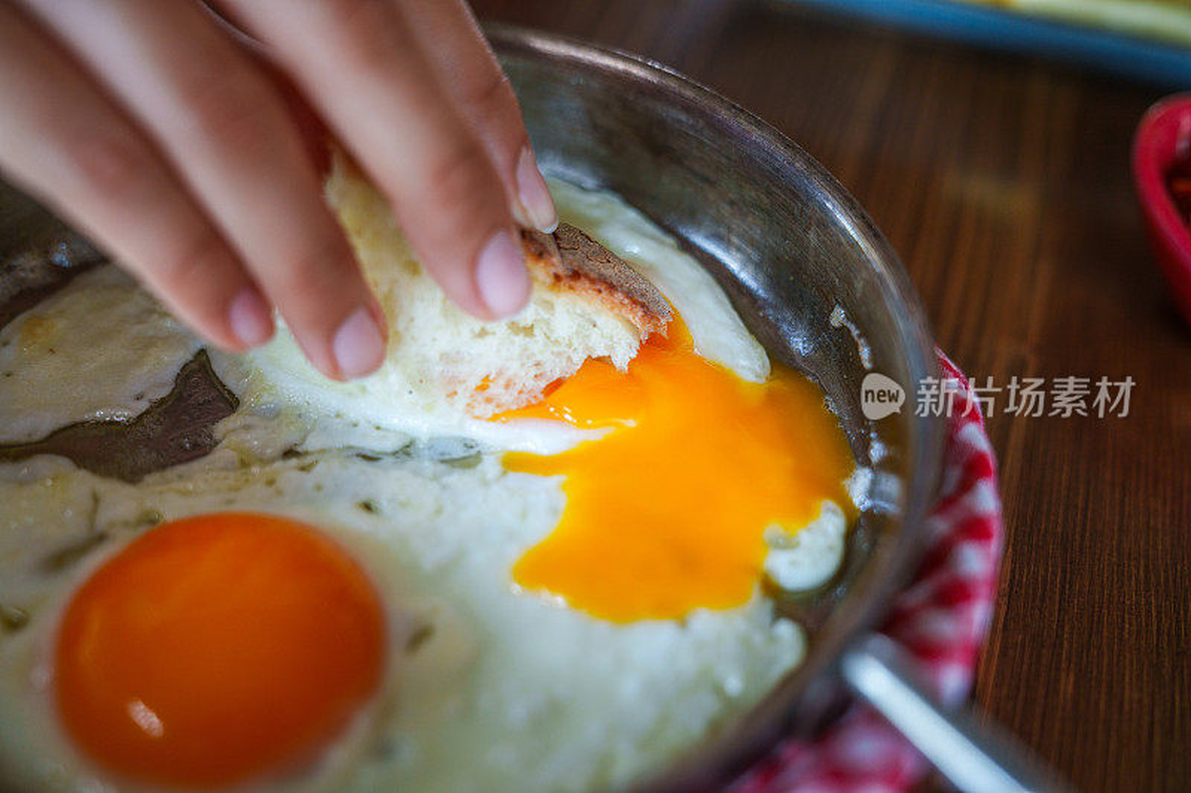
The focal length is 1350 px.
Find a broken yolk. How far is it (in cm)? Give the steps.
Location: (676, 481)
Endpoints: (512, 570), (822, 403)
Size in pixels = sqrt((822 - 512)^2 + (570 - 403)^2) = 352 px
Physical size ≈ 5.1 cm
Distance from the camera = focal length * physical size / size in pixels = 1350 * 5.1 / 352 = 19.6 cm
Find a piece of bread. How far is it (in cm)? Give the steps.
Location: (496, 348)
Endpoints: (368, 280), (663, 331)
Size in pixels = sqrt((663 - 368)^2 + (331 - 280)^2) = 299 px
Physical size ≈ 4.5 cm
Distance from the camera = focal length * physical size / size in pixels = 1350 * 4.5 / 299 = 20.3 cm
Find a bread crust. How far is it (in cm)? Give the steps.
Location: (594, 277)
Endpoints: (521, 232), (669, 320)
Size in pixels = sqrt((669 - 521)^2 + (320 - 232)^2) = 172 px
Physical size ≈ 2.6 cm
Distance from the camera = focal length * physical size / size in pixels = 1350 * 2.6 / 172 = 20.4 cm
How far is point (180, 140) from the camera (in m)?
0.153
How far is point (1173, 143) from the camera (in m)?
0.259
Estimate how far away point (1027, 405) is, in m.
0.236
